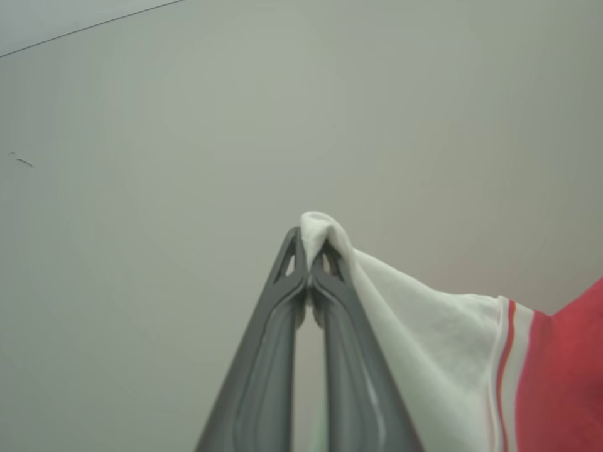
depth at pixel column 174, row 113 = 42.0 cm
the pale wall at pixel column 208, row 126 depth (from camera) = 41.1 cm
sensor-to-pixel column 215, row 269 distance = 39.7 cm
